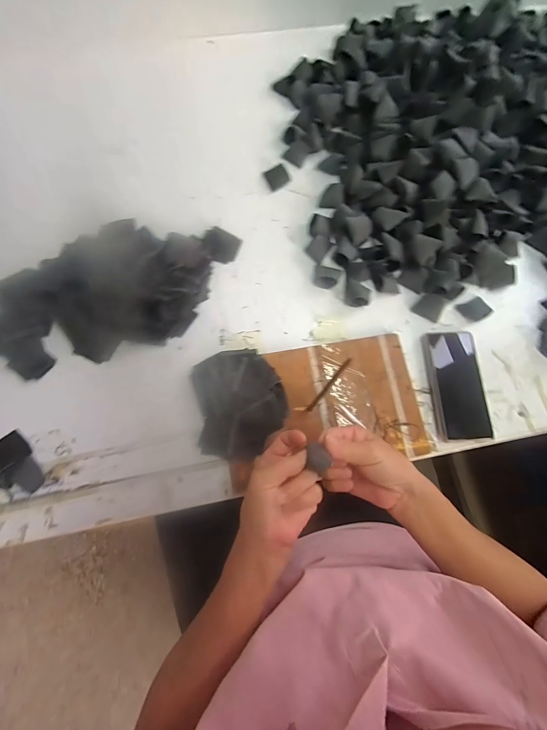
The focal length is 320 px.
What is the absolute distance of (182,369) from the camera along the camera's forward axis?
0.467 metres

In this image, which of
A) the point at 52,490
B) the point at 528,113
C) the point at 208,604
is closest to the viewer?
the point at 208,604

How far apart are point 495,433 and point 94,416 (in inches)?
22.25

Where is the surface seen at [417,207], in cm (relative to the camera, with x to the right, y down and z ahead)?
(22.8, -24.9, 50.4)

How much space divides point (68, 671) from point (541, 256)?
65.61 inches

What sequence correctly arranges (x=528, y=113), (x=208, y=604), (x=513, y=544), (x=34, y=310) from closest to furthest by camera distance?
(x=208, y=604) → (x=34, y=310) → (x=528, y=113) → (x=513, y=544)

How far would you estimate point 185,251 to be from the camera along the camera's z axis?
1.530 ft

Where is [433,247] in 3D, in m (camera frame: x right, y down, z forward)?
(0.242, -0.177, 0.480)

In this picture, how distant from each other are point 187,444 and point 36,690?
123.1cm

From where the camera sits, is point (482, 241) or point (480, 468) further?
point (480, 468)

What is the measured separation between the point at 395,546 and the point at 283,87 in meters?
0.795

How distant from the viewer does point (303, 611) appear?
0.923 feet

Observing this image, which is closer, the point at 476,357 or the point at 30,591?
the point at 476,357

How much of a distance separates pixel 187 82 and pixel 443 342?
0.793 m

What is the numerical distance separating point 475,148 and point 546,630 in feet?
2.013

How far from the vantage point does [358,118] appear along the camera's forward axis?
1.835 feet

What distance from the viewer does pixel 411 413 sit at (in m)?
0.449

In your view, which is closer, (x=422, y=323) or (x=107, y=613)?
(x=422, y=323)

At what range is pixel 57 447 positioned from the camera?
0.432m

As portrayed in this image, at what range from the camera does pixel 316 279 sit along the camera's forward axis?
0.505 m

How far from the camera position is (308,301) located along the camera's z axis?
19.43 inches

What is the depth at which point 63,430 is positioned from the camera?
44.0cm

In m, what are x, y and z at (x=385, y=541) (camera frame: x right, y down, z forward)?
(0.148, 0.234, 0.421)
